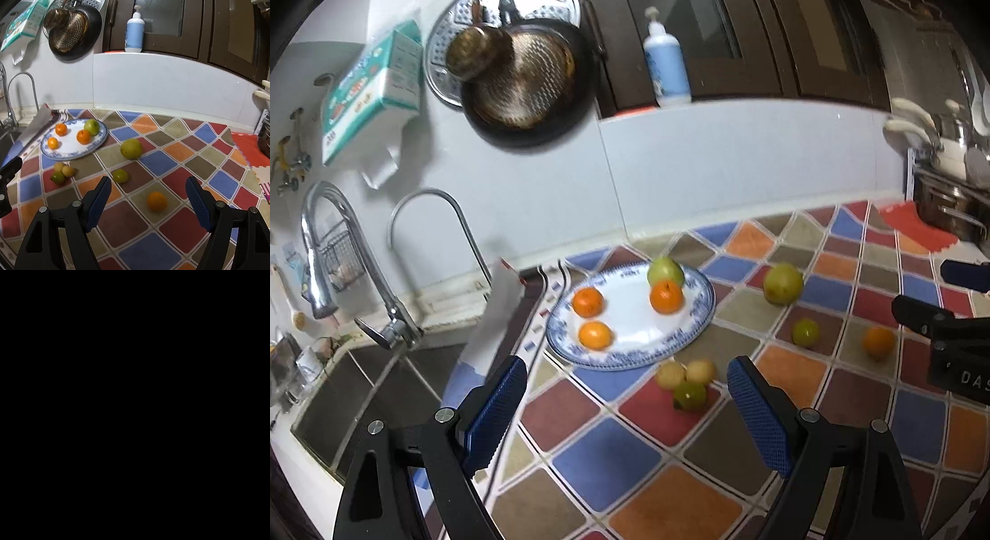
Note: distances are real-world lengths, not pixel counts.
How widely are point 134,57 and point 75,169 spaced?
0.365m

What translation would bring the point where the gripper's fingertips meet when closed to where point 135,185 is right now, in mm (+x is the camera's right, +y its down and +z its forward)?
(-15, 54, 111)

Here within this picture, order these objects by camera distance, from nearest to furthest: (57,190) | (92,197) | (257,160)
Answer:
(92,197) → (57,190) → (257,160)

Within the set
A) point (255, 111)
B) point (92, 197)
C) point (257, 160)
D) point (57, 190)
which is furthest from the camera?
point (255, 111)

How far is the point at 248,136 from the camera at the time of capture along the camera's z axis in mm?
396

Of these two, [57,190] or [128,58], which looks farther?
[128,58]

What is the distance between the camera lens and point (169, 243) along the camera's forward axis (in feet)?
0.450

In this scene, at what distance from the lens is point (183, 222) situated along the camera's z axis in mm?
167

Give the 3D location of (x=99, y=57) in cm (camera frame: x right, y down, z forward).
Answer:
(-12.6, -26.5, 37.0)

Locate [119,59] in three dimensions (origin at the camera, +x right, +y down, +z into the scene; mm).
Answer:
(-55, -250, 369)

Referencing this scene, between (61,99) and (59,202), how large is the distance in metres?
0.427

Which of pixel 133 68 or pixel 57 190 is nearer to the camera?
pixel 57 190

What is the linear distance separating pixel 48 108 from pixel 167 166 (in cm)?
50.5

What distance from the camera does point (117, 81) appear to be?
412mm

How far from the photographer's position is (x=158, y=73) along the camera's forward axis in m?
0.380

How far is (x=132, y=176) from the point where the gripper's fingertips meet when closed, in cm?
13.9

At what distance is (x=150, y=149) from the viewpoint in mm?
336

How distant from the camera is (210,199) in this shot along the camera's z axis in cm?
6.9

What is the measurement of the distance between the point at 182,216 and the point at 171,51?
0.502 m

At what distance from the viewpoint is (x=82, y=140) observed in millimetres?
326

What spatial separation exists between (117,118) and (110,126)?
0.038 meters

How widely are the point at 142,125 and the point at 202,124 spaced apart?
0.217 metres

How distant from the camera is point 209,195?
2.84 inches

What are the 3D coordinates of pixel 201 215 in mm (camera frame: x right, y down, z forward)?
(43, 54, 64)

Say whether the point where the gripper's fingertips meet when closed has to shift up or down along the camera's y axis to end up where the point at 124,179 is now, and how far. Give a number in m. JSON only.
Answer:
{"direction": "down", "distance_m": 0.038}

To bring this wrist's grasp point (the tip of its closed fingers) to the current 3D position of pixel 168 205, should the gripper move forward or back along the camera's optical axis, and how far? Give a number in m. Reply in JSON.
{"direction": "forward", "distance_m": 0.073}

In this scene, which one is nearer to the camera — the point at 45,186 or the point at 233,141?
the point at 45,186
